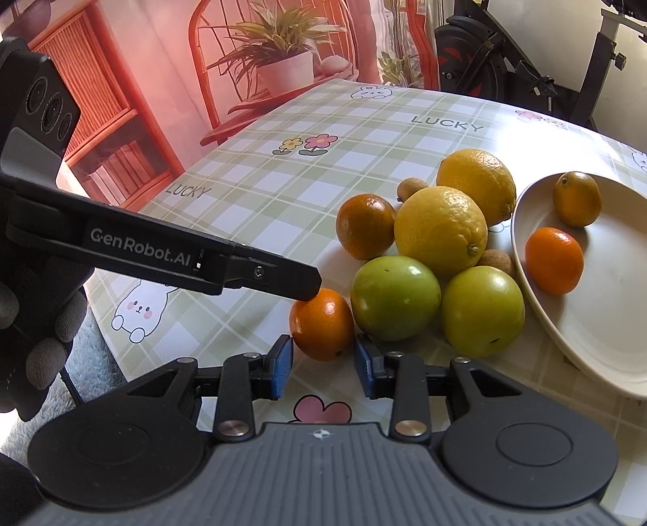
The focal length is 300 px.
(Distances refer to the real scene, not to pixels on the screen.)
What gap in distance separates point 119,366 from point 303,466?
0.753ft

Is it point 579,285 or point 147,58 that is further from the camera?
point 147,58

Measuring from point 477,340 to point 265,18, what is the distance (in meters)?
0.70

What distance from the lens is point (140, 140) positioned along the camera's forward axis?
1.611ft

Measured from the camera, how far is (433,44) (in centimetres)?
84.9

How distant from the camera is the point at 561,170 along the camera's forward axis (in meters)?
0.22

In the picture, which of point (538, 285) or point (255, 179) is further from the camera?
point (255, 179)

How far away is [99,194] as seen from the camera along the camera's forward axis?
49.3 cm

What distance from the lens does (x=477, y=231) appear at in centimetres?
14.1

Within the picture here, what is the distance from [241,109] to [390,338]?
62.3cm

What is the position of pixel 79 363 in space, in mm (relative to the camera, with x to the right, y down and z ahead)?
(-225, 89, 204)

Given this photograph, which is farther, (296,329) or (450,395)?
(296,329)

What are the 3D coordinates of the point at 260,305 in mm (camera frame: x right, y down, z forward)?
(-43, 26, 206)

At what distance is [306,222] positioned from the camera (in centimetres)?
25.1

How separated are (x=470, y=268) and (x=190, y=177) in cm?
37.0

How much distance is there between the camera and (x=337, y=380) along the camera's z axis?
0.518ft

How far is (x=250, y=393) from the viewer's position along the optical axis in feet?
0.24
